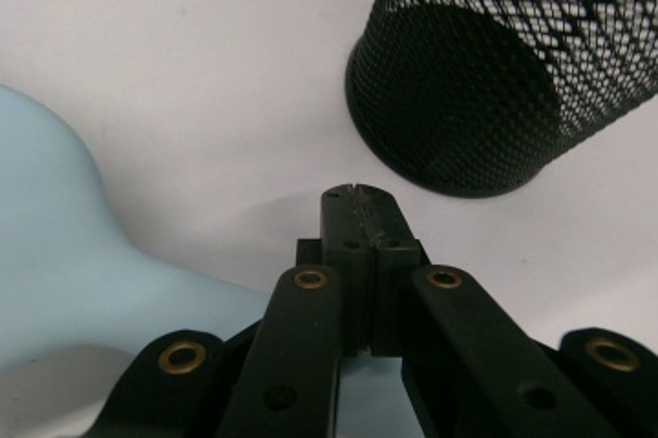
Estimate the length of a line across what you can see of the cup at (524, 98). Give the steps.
Real span ≈ 8.4 cm
Opposite edges: (348, 98), (647, 98)
Apparent span = 647 - 348 = 299 px
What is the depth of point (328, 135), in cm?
14.0
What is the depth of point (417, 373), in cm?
7.0
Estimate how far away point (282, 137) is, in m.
0.137
